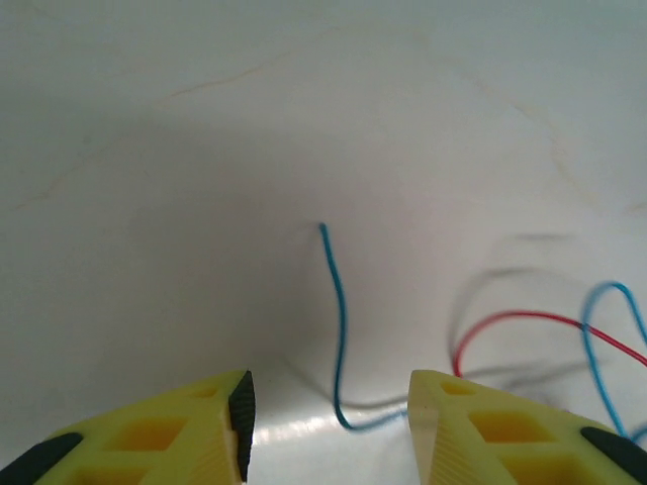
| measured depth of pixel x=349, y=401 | 0.12 m |
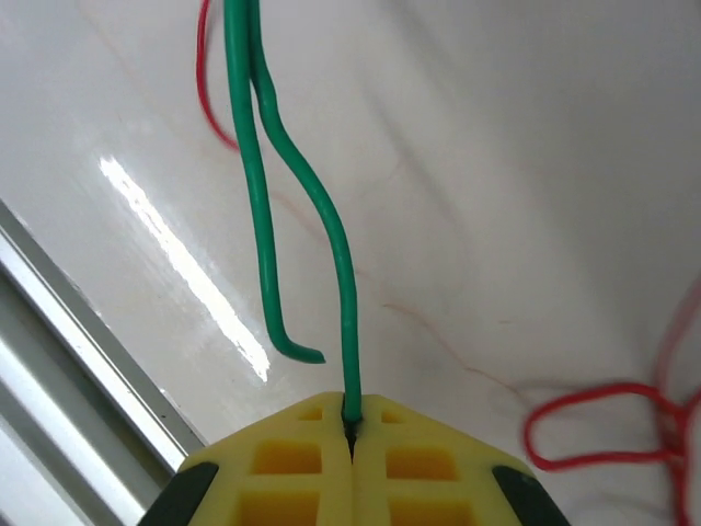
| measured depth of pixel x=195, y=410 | 0.13 m |
